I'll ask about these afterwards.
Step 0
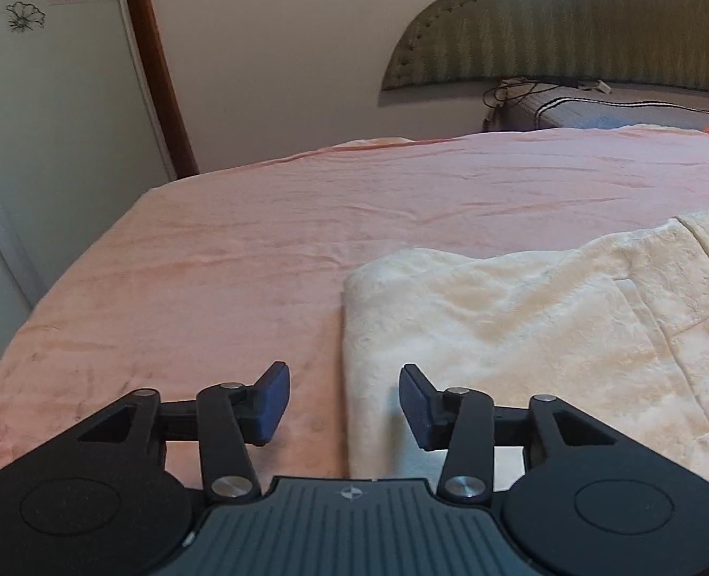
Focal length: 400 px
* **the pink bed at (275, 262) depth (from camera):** 12.9 in.
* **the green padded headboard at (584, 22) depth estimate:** 37.3 in.
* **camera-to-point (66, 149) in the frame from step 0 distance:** 30.1 in.
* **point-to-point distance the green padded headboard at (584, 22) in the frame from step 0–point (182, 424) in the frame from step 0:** 59.1 in.
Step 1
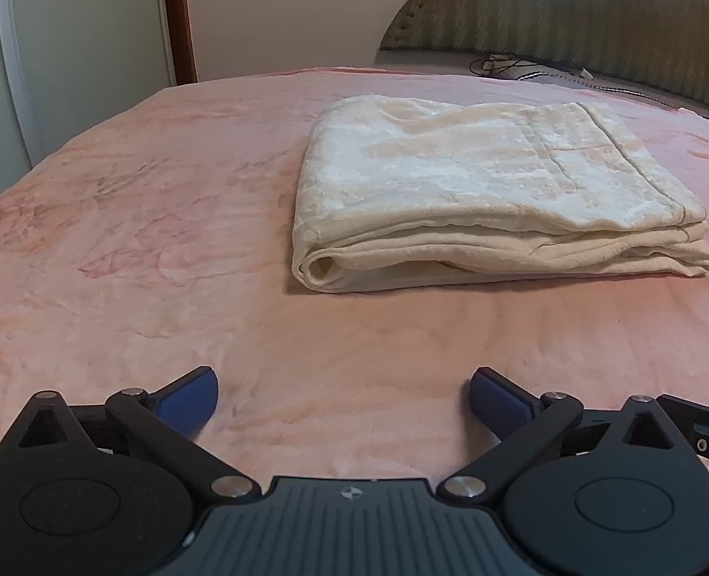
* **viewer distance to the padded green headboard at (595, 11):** 39.2 in.
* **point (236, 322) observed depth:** 6.8 in.
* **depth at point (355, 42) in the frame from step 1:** 48.5 in.
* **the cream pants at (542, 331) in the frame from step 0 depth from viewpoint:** 7.6 in.
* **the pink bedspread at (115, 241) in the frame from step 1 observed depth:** 8.8 in.
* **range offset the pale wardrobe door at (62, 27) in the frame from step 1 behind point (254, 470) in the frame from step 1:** 20.2 in.
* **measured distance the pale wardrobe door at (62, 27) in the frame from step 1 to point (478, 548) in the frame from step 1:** 46.3 in.
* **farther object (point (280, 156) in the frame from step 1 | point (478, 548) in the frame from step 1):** Point (280, 156) in the frame from step 1.
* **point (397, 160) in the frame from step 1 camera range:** 9.2 in.
